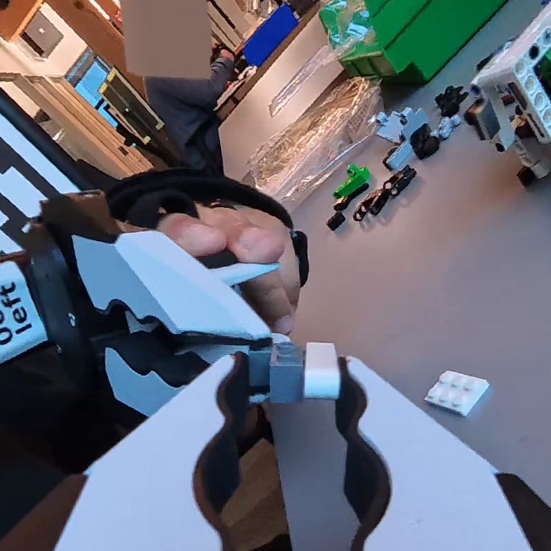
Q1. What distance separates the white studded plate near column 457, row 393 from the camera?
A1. 216 mm.

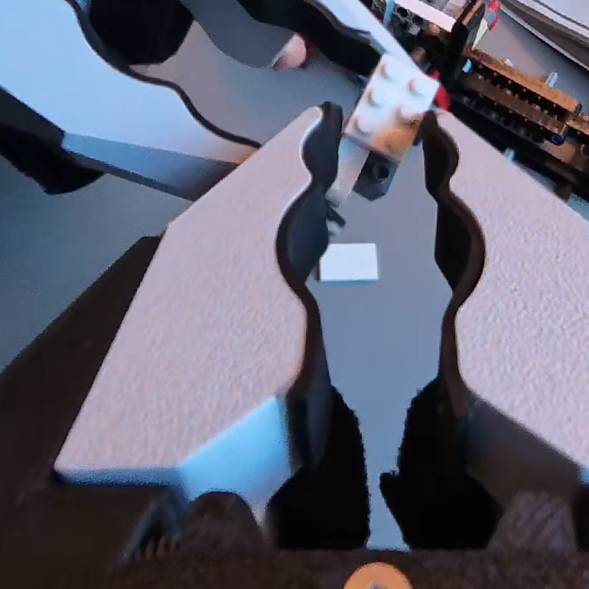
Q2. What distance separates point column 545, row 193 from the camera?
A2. 97 mm.

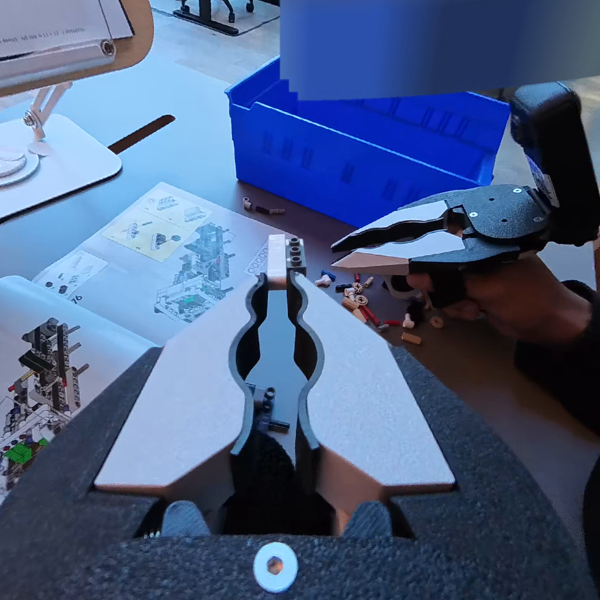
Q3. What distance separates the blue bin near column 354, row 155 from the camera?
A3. 364 mm.

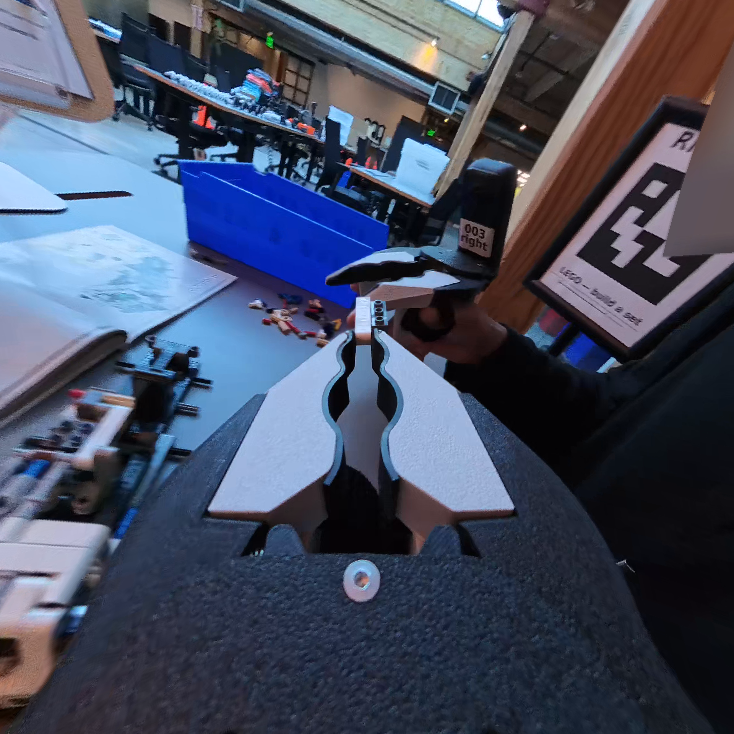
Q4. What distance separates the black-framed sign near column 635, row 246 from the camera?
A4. 480 mm.

